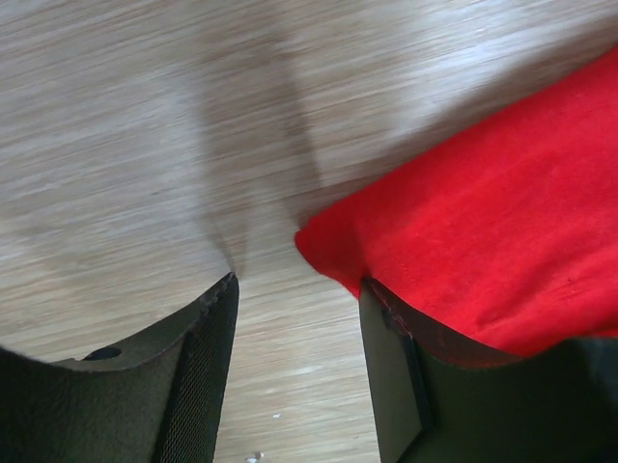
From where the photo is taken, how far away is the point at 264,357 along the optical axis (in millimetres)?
186

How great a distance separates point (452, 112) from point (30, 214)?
144 mm

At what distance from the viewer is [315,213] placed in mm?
136

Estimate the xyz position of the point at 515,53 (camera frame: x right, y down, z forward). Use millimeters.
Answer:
(58, -51, 106)

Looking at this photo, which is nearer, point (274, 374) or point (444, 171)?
point (444, 171)

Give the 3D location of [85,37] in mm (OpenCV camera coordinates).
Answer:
(-59, -51, 98)

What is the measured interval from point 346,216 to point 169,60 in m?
0.072

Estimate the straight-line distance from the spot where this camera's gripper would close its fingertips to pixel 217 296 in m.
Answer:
0.043

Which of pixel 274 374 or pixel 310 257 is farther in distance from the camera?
pixel 274 374

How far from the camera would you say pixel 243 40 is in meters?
0.100

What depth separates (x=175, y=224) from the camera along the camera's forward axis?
0.444ft

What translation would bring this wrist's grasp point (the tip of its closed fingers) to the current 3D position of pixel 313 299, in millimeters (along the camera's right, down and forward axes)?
(5, 10, 13)

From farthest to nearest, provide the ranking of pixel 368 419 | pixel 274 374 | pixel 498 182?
pixel 368 419
pixel 274 374
pixel 498 182

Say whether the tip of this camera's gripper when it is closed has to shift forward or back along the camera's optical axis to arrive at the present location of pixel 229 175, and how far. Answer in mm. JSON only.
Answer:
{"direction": "back", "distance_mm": 25}

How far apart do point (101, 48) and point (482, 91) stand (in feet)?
0.353

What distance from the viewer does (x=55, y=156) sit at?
117 mm

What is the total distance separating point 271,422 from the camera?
225mm

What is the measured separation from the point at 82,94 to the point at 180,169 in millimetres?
33

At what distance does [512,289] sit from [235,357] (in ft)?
0.425

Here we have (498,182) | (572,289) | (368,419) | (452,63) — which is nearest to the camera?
(452,63)

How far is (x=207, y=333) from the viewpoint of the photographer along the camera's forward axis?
0.095 m

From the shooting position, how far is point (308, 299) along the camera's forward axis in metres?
0.163

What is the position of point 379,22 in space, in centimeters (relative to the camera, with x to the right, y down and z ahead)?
(1.8, -5.6, 9.9)

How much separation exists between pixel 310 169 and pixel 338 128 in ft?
0.053

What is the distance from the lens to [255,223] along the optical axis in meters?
0.137

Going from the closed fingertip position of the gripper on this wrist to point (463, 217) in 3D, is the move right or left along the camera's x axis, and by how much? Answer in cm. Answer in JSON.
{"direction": "right", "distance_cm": 5.8}

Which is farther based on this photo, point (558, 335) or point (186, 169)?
point (558, 335)
